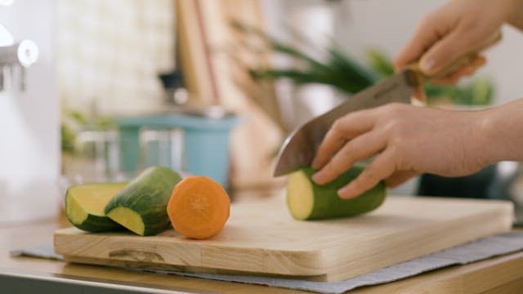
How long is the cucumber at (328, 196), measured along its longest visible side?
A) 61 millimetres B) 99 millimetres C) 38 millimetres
B

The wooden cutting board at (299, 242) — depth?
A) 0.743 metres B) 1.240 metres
B

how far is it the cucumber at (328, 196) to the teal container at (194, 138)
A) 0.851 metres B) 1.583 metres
A

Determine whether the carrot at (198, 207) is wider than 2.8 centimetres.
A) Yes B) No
A

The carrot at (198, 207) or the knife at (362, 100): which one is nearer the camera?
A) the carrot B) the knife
A

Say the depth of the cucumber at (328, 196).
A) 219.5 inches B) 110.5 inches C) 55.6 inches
C

